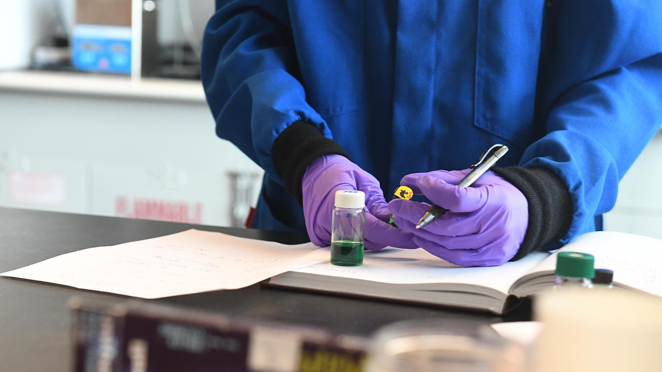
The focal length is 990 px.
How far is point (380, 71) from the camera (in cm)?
106.2
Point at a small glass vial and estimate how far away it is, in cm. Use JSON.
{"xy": [348, 228], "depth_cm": 84.8}
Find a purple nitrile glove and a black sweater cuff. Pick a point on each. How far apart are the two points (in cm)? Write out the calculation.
Purple nitrile glove: at (467, 217), depth: about 81.8 cm
Black sweater cuff: at (541, 205), depth: about 83.1 cm
Difference across the image: about 6.5 cm
Depth difference = 83.1 - 81.8 = 1.3 cm
Total distance = sqrt(difference across the image^2 + depth difference^2) = sqrt(6.5^2 + 1.3^2) = 6.6 cm
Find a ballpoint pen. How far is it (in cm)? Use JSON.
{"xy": [467, 180], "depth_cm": 83.2}
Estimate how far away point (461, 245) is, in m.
0.820
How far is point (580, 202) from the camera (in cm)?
84.9
